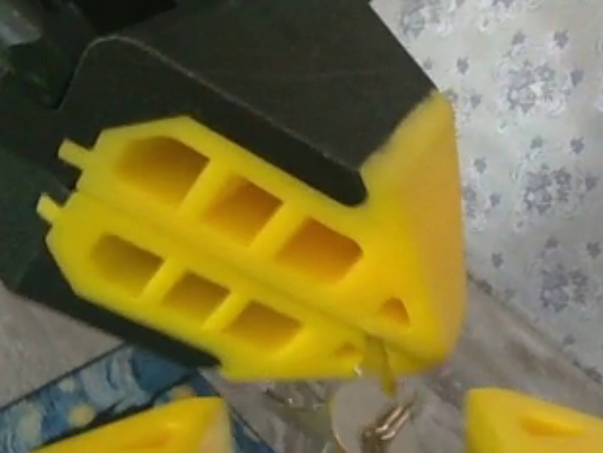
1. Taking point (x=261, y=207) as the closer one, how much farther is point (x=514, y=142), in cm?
50.0
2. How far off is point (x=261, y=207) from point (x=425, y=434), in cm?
43.9
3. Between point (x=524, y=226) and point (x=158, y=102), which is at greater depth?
point (x=524, y=226)
